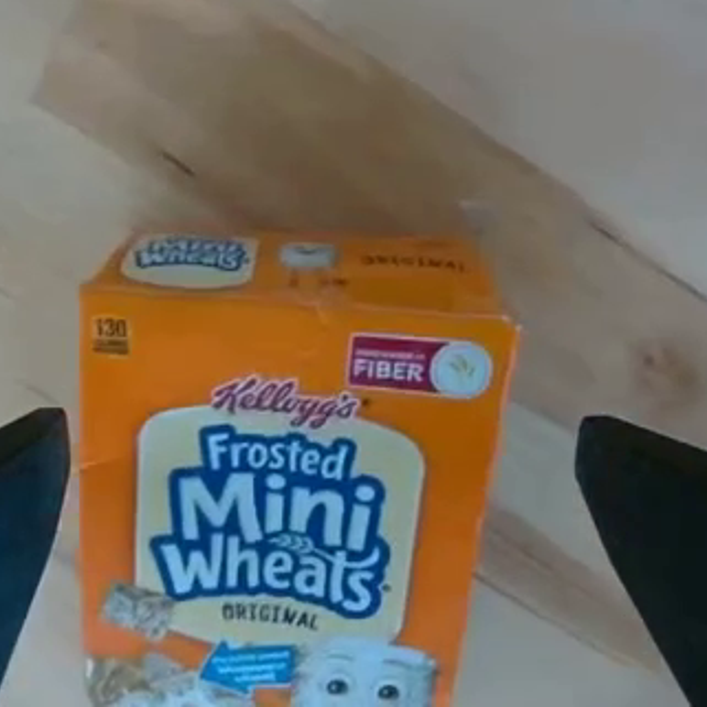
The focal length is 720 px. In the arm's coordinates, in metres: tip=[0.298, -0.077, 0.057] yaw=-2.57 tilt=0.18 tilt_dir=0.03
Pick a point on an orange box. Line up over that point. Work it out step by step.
Orange box: pixel (296, 357)
Spot straight below the gripper: (332, 416)
Gap right in the picture ~ -0.007 m
Gap up in the picture ~ 0.010 m
Picture right, in the arm's axes = (cos(yaw), sin(yaw)) = (cos(-2.57), sin(-2.57)) = (-0.841, -0.541)
Picture up, in the arm's axes = (-sin(yaw), cos(yaw)) = (0.541, -0.841)
Move = gap right * picture right + gap up * picture up = -0.007 * (-0.841, -0.541) + 0.010 * (0.541, -0.841) = (0.011, -0.005) m
New position = tip + move = (0.298, -0.077) + (0.011, -0.005) = (0.309, -0.082) m
Distance to move = sqrt(0.011**2 + (-0.005)**2) = 0.012 m
Already lined up (within 0.02 m)? 0.012 < 0.02, so yes
